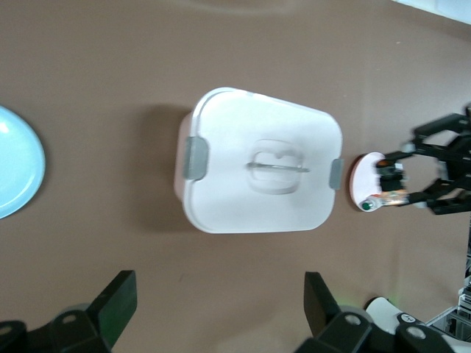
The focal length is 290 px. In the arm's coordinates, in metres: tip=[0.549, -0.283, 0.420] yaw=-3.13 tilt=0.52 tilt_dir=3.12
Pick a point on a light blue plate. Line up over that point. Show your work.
Light blue plate: pixel (22, 152)
Where the gripper would land: (120, 194)
Error right in the image: about -0.142 m
Error up in the image: about 0.082 m
Image right, in the arm's axes = (cos(yaw), sin(yaw)) = (cos(-3.13), sin(-3.13)) = (-1.000, -0.012)
Image up, in the arm's axes = (-sin(yaw), cos(yaw)) = (0.012, -1.000)
Move = error right * image right + error up * image up = -0.142 * (-1.000, -0.012) + 0.082 * (0.012, -1.000) = (0.143, -0.080) m
New position = tip + move = (0.549, -0.283) + (0.143, -0.080) = (0.692, -0.363) m
Distance to move = sqrt(0.143^2 + (-0.080)^2) = 0.164 m
Lined up before the move (within 0.02 m)? 0.164 >= 0.02, so no
